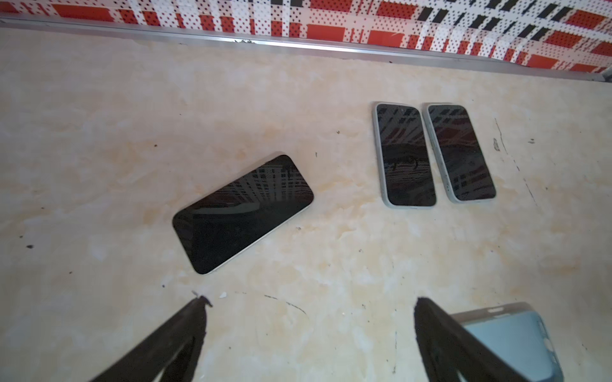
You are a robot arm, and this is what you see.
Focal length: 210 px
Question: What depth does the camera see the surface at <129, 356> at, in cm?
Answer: Seen from the camera, the surface at <129, 356> lies at a depth of 6.2 cm.

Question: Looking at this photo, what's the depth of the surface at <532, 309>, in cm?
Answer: From the lens, the surface at <532, 309> is about 26.7 cm away.

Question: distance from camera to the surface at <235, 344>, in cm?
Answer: The estimated depth of the surface at <235, 344> from the camera is 20.7 cm.

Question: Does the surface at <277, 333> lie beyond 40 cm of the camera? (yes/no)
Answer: No.

